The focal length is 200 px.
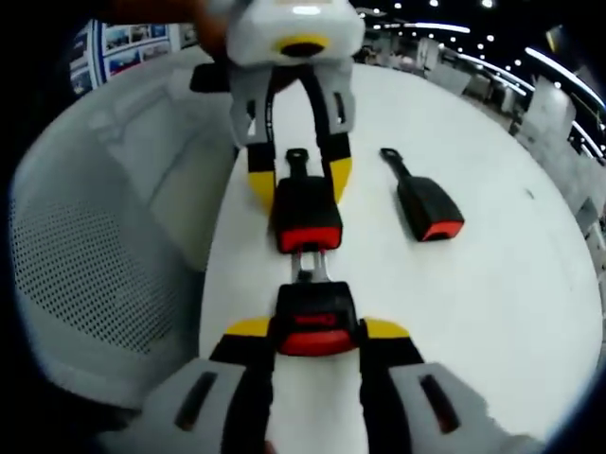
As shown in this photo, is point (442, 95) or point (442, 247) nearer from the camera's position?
point (442, 247)

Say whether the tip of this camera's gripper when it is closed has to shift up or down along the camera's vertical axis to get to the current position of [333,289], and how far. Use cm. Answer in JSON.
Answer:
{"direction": "up", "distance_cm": 2.6}

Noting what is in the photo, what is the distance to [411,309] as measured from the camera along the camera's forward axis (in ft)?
0.424

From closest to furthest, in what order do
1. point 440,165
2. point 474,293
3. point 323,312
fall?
point 323,312
point 474,293
point 440,165

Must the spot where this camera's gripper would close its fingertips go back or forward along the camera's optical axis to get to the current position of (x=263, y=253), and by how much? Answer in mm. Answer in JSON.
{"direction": "forward", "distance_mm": 31}

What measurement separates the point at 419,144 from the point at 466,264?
0.229m

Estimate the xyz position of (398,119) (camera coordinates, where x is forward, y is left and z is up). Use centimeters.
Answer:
(34.5, -18.7, 23.7)

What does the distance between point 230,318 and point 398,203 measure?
0.186 meters

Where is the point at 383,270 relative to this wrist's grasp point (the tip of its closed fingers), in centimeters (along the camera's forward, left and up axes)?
(2.4, -5.4, 3.1)

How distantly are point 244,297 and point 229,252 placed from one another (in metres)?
0.043

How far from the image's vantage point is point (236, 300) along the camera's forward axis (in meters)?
0.133

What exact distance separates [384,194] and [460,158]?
0.765 ft

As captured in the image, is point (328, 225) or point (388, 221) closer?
point (328, 225)

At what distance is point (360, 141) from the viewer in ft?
0.881

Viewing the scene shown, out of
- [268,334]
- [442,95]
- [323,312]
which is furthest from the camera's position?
[442,95]

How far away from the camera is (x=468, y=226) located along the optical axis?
17.9 cm

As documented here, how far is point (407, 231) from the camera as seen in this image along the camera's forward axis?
6.80 inches

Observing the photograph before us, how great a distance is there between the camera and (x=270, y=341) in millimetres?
83

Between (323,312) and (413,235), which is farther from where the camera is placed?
(413,235)

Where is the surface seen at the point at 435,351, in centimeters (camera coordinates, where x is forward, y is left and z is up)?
(10.8, -9.4, -8.9)

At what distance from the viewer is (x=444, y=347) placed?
0.355ft

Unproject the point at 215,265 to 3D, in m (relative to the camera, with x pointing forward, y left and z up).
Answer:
(0.149, 0.076, -0.027)

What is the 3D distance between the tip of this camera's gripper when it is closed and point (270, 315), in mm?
31

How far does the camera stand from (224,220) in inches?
6.95

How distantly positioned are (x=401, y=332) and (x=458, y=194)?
0.737 ft

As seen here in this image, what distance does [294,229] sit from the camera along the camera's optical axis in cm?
13.6

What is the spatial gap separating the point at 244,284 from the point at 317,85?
15.8cm
